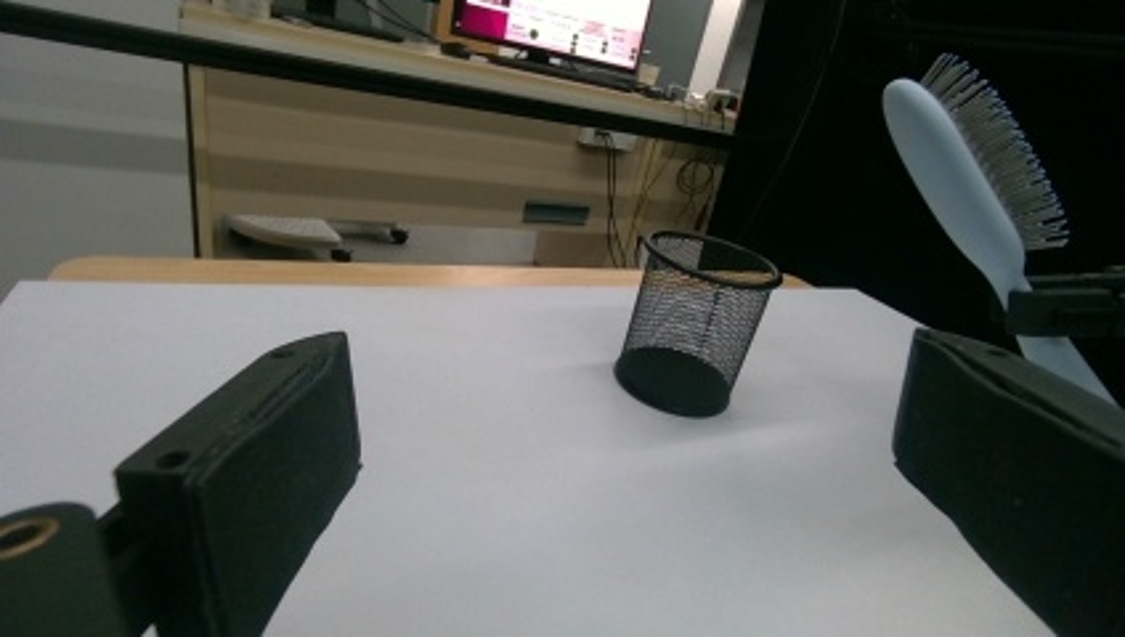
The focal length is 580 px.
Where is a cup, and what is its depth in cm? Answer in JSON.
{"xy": [693, 322], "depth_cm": 34.7}
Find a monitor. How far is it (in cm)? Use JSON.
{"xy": [553, 27], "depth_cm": 174.3}
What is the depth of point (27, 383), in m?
0.28
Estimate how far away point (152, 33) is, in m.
0.88
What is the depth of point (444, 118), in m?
1.43
